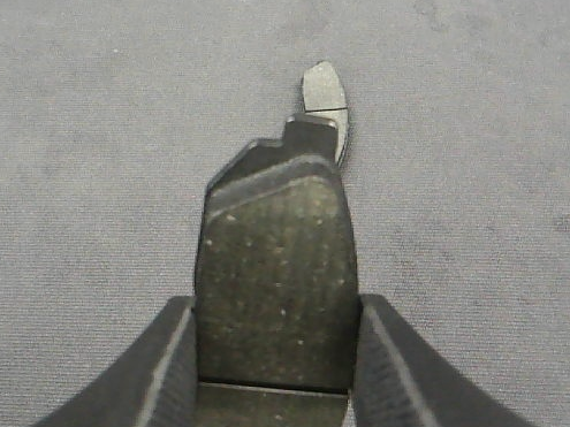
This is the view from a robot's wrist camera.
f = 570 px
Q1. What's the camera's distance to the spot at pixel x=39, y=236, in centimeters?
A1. Estimated at 42.2 cm.

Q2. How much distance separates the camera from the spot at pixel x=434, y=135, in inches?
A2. It's roughly 17.3 in from the lens.

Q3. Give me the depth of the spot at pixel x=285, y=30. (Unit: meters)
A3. Somewhere near 0.494 m.

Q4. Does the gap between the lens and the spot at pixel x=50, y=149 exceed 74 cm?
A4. no

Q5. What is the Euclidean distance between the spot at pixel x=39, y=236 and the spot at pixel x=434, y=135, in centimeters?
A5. approx 30.7 cm

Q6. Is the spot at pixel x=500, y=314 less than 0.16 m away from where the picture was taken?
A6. no

